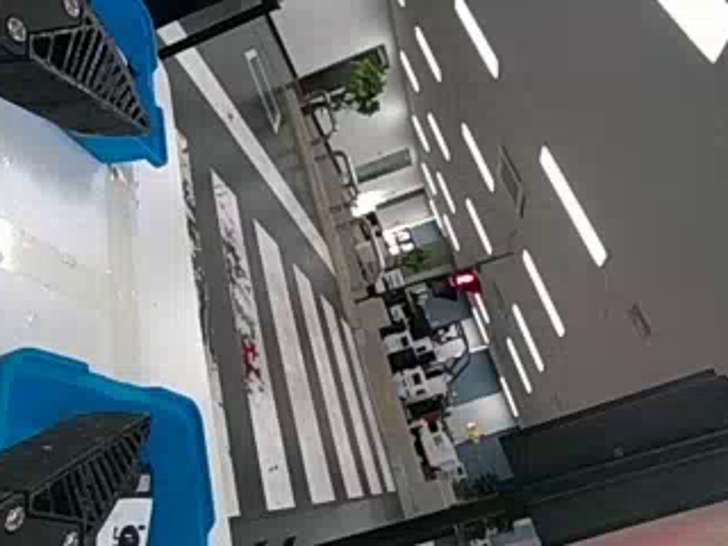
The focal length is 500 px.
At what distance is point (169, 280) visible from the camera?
68.2cm

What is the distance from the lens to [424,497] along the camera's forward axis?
6.603m

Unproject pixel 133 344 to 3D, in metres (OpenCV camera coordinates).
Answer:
(-0.265, 0.082, 0.548)

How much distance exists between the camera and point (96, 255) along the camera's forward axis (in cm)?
53.7

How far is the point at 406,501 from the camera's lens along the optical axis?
6422 millimetres

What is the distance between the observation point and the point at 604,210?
4108 mm

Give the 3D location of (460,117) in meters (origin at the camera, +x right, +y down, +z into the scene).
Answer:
(1.350, -2.205, 7.060)

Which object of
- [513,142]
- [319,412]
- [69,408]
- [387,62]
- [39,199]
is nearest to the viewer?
[69,408]

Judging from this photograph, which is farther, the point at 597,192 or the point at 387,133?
the point at 387,133

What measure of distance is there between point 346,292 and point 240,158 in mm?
3374

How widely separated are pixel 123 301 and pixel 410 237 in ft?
24.626

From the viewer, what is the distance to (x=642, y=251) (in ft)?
12.255

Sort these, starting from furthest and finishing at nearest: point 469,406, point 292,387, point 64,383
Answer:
point 469,406, point 292,387, point 64,383

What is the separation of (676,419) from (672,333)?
253.3cm

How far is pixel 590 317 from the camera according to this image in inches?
208.32

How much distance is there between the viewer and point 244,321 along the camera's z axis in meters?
3.040

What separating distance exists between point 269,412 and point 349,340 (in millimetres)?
3623

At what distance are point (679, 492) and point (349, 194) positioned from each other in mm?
6662

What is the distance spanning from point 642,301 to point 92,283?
4302 mm

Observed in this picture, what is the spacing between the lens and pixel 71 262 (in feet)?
1.608

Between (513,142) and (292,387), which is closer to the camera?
(292,387)

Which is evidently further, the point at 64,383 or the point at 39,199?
the point at 39,199

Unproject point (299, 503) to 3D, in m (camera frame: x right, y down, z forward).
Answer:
(-0.388, 1.371, 2.907)
